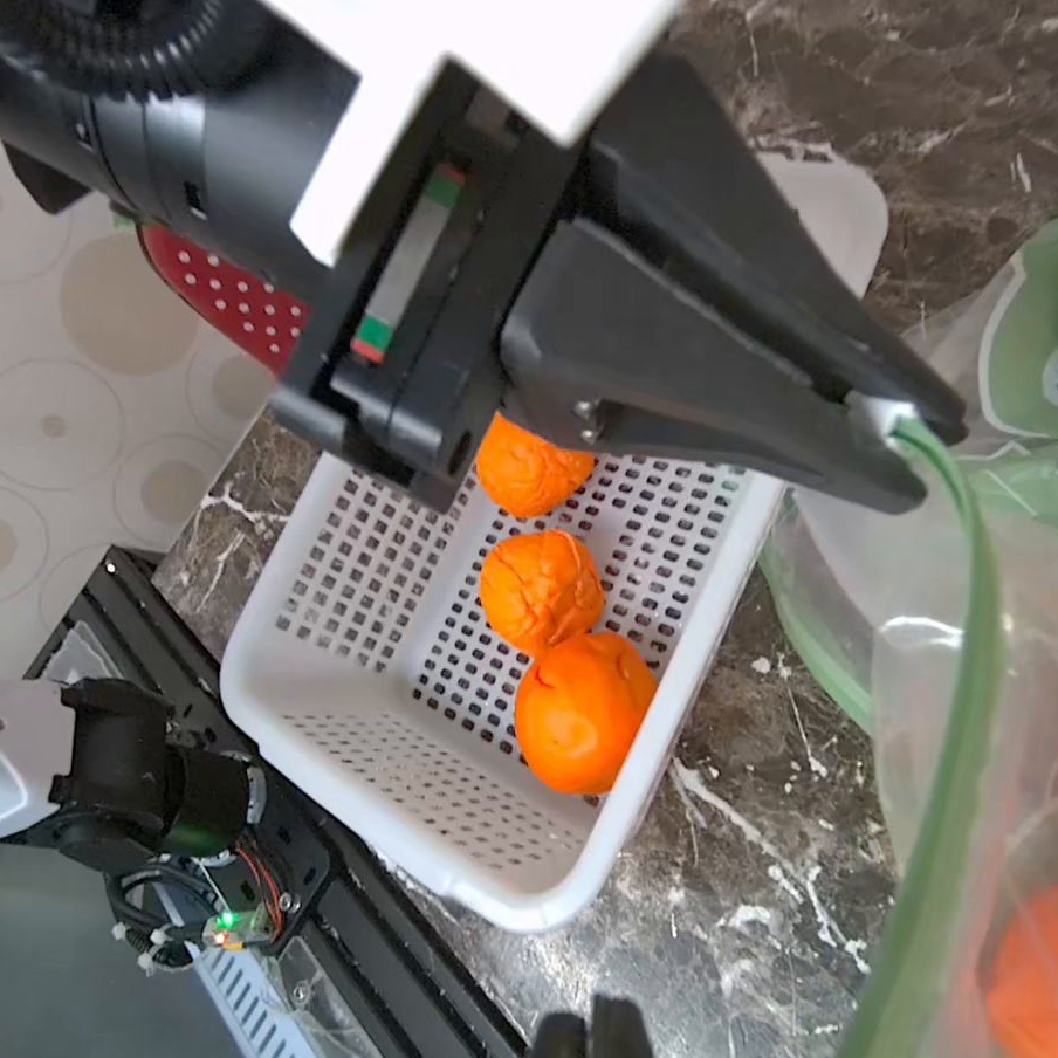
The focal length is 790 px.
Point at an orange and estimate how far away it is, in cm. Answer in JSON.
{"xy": [589, 687], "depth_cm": 36.7}
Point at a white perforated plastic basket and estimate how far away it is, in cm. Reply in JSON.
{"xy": [371, 678], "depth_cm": 49.3}
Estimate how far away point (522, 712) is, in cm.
38.2
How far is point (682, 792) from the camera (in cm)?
40.9
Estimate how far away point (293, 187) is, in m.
0.134
